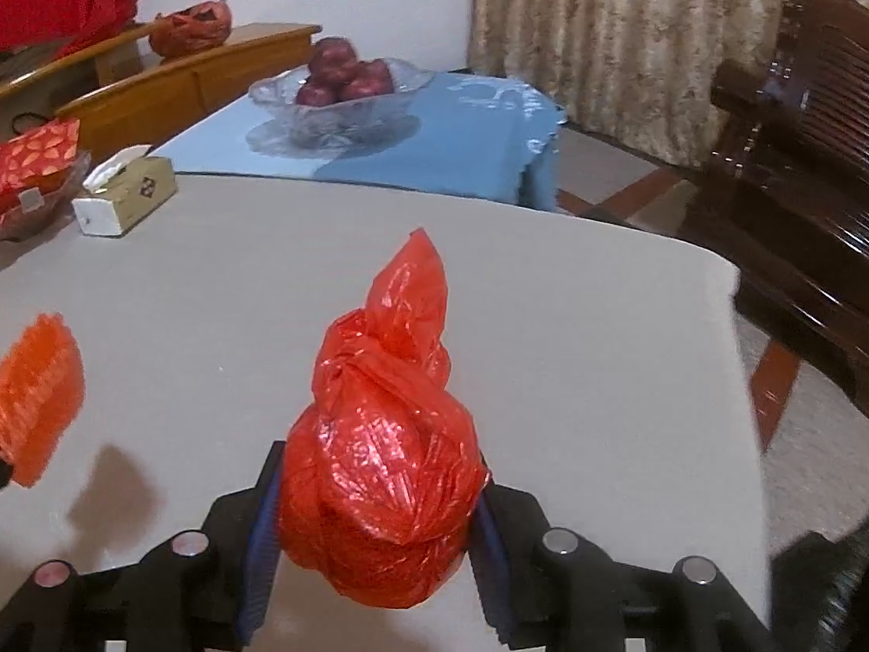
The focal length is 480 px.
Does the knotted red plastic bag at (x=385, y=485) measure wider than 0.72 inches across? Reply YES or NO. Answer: YES
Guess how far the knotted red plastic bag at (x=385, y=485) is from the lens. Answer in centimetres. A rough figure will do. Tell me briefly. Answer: In camera coordinates, the knotted red plastic bag at (x=385, y=485) has a depth of 9 centimetres.
